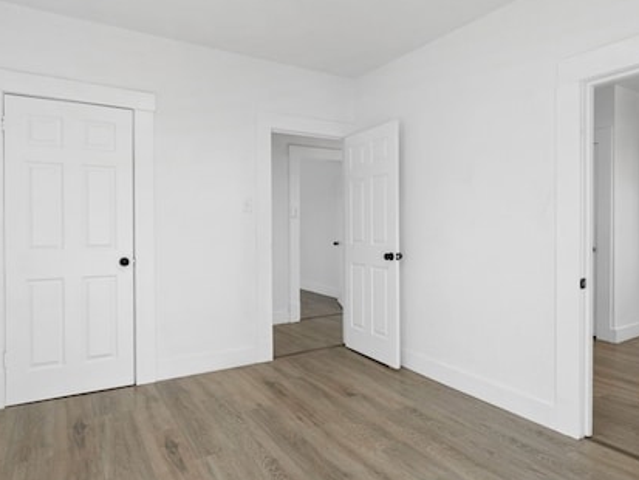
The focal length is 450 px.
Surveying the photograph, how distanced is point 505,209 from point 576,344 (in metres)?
0.94

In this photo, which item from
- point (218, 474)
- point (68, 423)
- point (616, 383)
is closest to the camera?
point (218, 474)

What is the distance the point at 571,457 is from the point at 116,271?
10.5ft

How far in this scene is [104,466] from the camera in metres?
2.34

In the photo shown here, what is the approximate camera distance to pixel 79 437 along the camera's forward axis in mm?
2670

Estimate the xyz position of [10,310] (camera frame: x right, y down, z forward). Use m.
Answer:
(-2.08, 0.47, 3.13)

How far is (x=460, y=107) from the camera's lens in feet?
10.8

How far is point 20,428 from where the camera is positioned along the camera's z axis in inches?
110

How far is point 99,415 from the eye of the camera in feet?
9.74

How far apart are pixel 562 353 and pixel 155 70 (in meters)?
3.52

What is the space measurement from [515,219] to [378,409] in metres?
1.55

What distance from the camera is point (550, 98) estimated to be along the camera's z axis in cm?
267

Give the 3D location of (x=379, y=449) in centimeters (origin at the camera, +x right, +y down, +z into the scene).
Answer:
(33, 114, 245)

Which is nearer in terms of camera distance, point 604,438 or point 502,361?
point 604,438

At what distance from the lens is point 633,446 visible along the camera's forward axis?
240cm

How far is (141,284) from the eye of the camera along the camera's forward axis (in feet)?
11.5

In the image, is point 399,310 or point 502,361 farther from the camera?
point 399,310

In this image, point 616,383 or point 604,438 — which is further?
point 616,383

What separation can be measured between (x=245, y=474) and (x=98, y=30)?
3187 millimetres

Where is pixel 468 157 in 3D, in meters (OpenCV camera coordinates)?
(1.10, -0.61, 3.24)

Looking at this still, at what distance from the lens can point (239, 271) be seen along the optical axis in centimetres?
396

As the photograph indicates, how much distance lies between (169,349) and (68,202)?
4.39ft

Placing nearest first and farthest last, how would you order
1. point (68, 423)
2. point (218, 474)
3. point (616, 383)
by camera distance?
point (218, 474)
point (68, 423)
point (616, 383)
